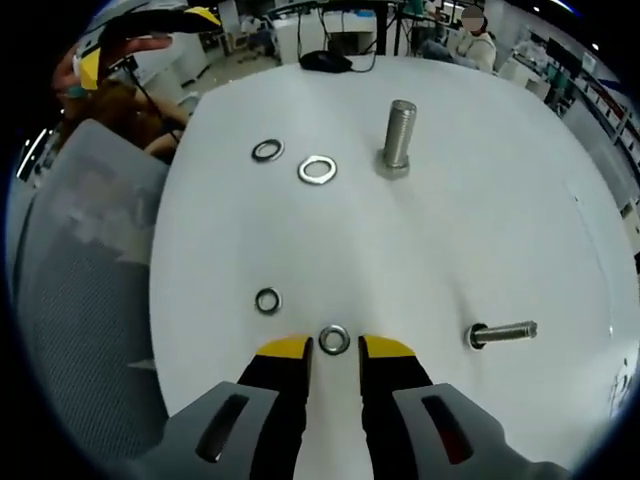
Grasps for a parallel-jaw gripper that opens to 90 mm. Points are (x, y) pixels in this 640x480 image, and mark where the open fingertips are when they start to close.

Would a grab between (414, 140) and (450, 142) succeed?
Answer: No

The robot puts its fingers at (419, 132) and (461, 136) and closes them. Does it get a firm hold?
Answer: No

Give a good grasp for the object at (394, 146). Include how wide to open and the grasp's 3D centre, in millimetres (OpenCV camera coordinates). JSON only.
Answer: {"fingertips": [[377, 138], [418, 138]], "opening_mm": 35, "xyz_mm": [55, -82, 144]}

